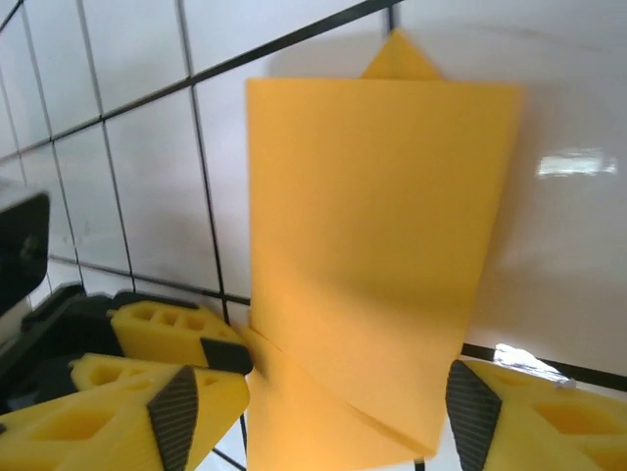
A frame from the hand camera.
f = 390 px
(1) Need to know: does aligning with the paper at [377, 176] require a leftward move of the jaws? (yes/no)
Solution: no
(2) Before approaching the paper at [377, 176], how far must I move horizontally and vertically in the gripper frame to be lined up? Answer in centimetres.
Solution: right 1.7 / up 3.8
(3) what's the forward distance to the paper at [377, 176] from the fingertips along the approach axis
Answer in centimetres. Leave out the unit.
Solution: 4.3
